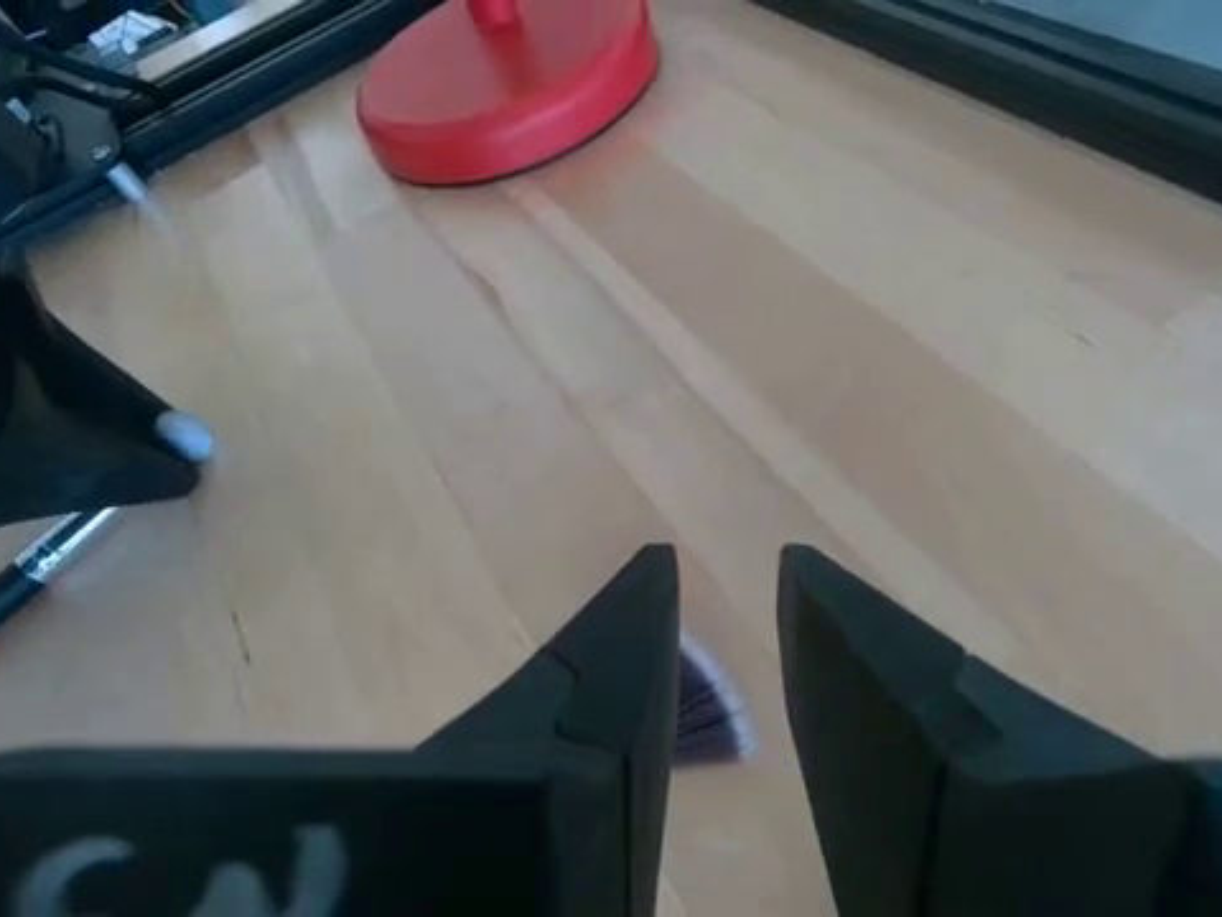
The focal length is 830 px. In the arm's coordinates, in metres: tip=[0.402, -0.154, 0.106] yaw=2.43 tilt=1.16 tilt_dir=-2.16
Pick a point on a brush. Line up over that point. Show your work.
Brush: at (716, 739)
Where the gripper would land: (820, 839)
Error right in the image ~ -0.020 m
Error up in the image ~ 0.023 m
Image right, in the arm's axes = (cos(yaw), sin(yaw)) = (cos(2.43), sin(2.43)) = (-0.757, 0.653)
Image up, in the arm's axes = (-sin(yaw), cos(yaw)) = (-0.653, -0.757)
Move = error right * image right + error up * image up = -0.020 * (-0.757, 0.653) + 0.023 * (-0.653, -0.757) = (0.000, -0.030) m
Target = tip + move = (0.402, -0.154) + (0.000, -0.030) = (0.402, -0.184) m
Length of the move = sqrt(0.000**2 + (-0.030)**2) = 0.030 m
Lined up before moving (within 0.02 m)? 0.030 >= 0.02, so no
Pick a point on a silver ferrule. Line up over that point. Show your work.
Silver ferrule: at (54, 548)
Where the gripper would land: (820, 839)
Error right in the image ~ -0.243 m
Error up in the image ~ 0.114 m
Image right, in the arm's axes = (cos(yaw), sin(yaw)) = (cos(2.43), sin(2.43)) = (-0.757, 0.653)
Image up, in the arm's axes = (-sin(yaw), cos(yaw)) = (-0.653, -0.757)
Move = error right * image right + error up * image up = -0.243 * (-0.757, 0.653) + 0.114 * (-0.653, -0.757) = (0.110, -0.245) m
Target = tip + move = (0.402, -0.154) + (0.110, -0.245) = (0.512, -0.399) m
Length of the move = sqrt(0.110**2 + (-0.245)**2) = 0.269 m
Lined up before moving (within 0.02 m)? 0.269 >= 0.02, so no
